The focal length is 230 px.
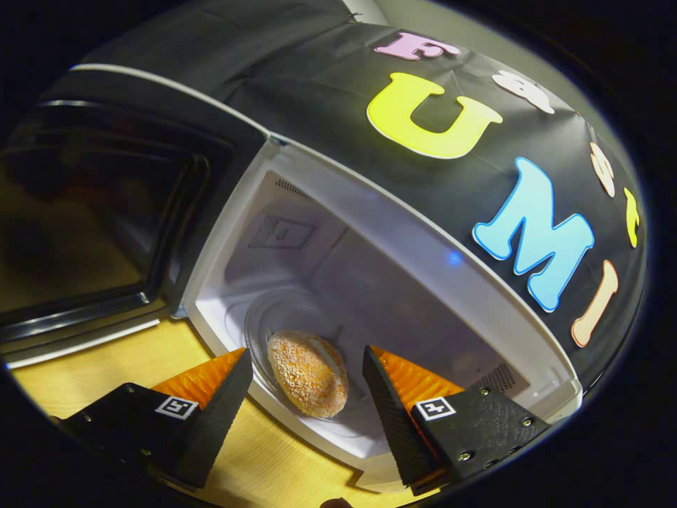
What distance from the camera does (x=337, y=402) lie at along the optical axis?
161 millimetres

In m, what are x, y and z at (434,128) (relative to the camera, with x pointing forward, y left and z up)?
(0.441, -0.248, 0.346)

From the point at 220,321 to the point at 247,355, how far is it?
0.092 meters

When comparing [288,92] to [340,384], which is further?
[288,92]

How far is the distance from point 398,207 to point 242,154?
112 mm

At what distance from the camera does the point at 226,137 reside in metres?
0.111

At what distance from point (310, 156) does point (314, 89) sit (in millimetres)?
627

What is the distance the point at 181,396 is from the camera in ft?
0.207

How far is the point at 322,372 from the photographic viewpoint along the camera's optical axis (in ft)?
0.571

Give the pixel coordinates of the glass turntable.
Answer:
(272, 318)

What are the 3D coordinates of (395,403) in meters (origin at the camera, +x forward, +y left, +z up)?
(0.078, -0.029, -0.075)

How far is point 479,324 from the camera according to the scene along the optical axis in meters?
0.099

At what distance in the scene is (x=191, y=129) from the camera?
86 millimetres

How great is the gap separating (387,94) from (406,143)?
0.196 metres

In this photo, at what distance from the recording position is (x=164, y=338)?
0.531ft

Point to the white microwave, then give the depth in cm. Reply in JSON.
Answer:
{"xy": [422, 255], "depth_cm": 11.4}

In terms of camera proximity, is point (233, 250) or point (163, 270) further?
point (233, 250)

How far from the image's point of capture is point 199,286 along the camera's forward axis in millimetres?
187

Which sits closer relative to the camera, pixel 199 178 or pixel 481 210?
pixel 199 178
